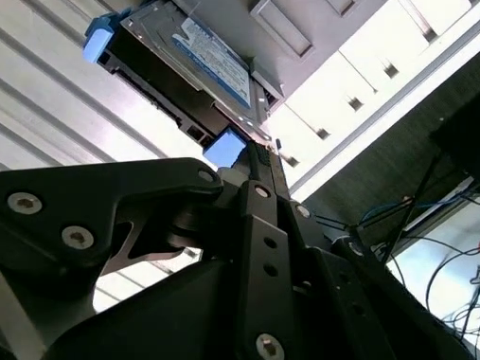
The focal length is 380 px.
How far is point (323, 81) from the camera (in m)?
0.33
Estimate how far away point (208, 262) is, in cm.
8.8
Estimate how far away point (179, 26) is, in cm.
22.8
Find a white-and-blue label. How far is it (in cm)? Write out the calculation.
Position in the image: (202, 46)
Edges: (182, 28), (249, 88)
Size in pixels = sqrt((249 - 182)^2 + (88 - 28)^2) = 90 px
Physical size ≈ 5.6 cm
Distance = focal length * physical size / size in pixels = 380 * 5.6 / 90 = 23.6 cm
